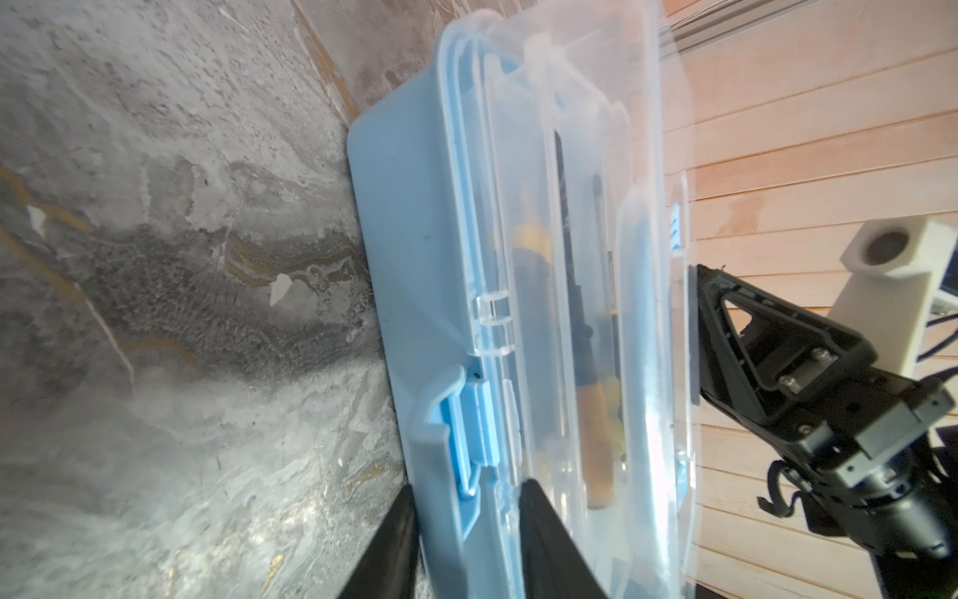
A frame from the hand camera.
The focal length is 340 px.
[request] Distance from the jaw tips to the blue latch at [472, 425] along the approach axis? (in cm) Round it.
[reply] Around 3 cm to go.
